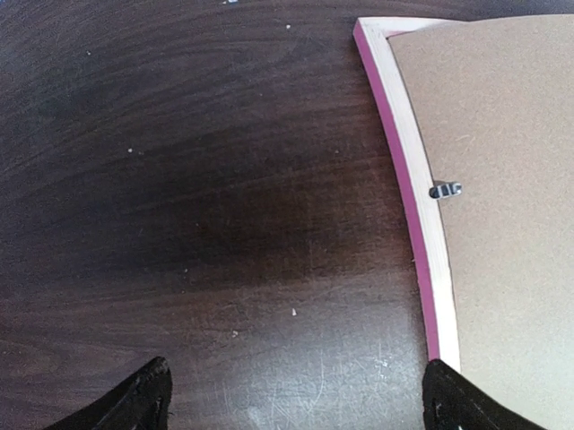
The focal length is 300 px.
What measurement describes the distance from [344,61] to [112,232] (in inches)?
7.82

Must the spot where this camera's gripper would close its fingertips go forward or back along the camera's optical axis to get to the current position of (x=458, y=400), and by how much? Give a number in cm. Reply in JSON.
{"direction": "back", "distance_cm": 2.6}

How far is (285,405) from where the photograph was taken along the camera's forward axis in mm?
175

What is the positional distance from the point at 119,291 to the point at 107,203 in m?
0.06

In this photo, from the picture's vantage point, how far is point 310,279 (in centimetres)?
18.0

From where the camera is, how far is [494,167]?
17.1 centimetres

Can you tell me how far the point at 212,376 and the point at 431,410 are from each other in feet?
0.46

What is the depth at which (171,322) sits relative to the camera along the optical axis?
0.576 ft

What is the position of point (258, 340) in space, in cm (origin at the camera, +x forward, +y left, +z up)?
(17.7, 2.2, -7.2)

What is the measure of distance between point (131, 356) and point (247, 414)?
3.46 inches

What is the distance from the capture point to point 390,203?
18.5 centimetres

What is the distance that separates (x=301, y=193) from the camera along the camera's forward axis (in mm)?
183

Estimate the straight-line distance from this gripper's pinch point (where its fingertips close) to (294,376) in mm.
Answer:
94

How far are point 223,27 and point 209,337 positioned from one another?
21.9 centimetres

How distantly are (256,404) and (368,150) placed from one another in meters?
0.18

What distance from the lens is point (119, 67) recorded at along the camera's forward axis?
185mm

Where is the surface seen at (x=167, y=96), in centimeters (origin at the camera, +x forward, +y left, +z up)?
(18.4, 8.8, 8.9)

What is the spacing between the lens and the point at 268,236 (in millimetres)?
181

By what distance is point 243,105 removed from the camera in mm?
186

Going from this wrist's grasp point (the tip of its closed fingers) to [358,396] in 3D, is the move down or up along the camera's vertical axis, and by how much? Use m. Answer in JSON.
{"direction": "down", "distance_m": 0.062}

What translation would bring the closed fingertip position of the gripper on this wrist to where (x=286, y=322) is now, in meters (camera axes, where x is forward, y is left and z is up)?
(0.085, 0.006, -0.008)

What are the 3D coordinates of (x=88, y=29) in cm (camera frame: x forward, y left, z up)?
(18.7, 18.4, 17.4)
